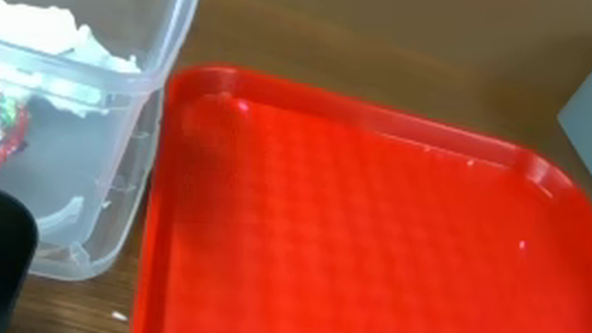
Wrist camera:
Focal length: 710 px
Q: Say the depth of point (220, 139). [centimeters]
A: 41.7 centimeters
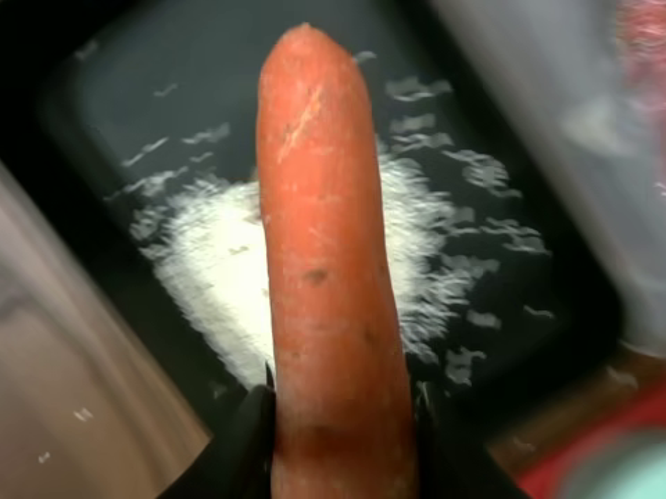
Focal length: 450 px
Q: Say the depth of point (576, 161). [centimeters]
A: 21.2 centimeters
